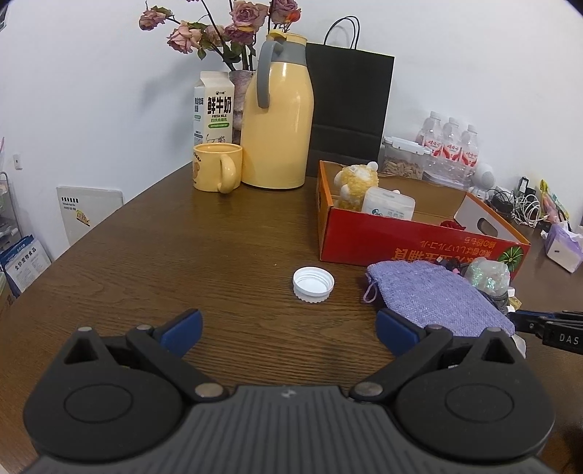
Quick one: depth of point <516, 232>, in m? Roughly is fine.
0.33 m.
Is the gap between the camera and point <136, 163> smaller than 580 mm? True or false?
False.
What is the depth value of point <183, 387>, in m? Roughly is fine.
0.06 m.
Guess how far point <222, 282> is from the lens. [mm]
275 mm.
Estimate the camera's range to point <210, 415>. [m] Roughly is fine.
0.05 m.
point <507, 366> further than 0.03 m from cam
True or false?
True.
